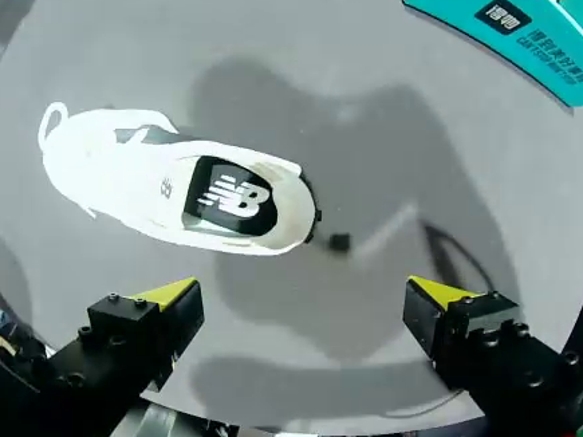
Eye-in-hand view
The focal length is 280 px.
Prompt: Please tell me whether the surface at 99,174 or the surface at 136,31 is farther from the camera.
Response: It would be the surface at 136,31.

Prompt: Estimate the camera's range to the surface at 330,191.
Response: 28.8 cm or so.

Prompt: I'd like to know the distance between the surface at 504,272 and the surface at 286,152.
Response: Best guess: 34.7 cm.

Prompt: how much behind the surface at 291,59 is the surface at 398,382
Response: That's about 7.6 cm.

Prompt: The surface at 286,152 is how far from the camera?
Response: That's 27.9 cm.

